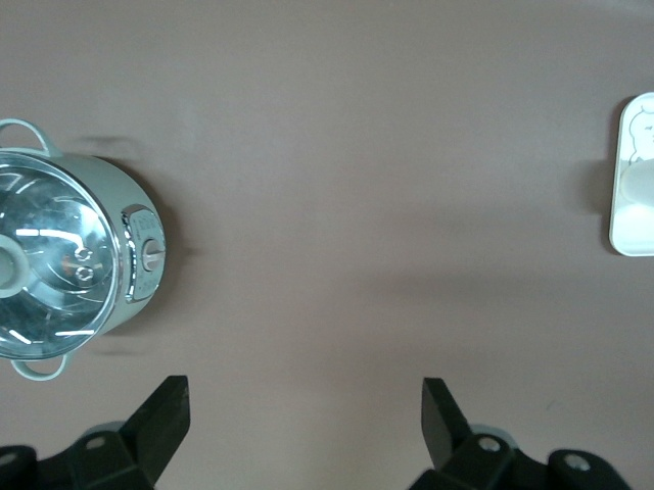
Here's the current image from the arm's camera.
Question: I'd like the distance from the camera to pixel x=501, y=130. Answer in cm.
Answer: 54.2

Question: Please tell me the depth of pixel x=589, y=212 as seen from the camera. Answer in cm.
Answer: 55.9

Question: which one is more distant pixel x=399, y=147 or pixel x=569, y=467
Answer: pixel x=399, y=147

Question: What depth does the camera see pixel x=385, y=65 at? Answer in cm.
Answer: 53.1

Question: Depth of pixel x=638, y=90 from the viewer? Answer in cm.
Answer: 53.1

Question: I'd like the distance from the camera to pixel x=415, y=145. Answer in cm.
Answer: 54.7

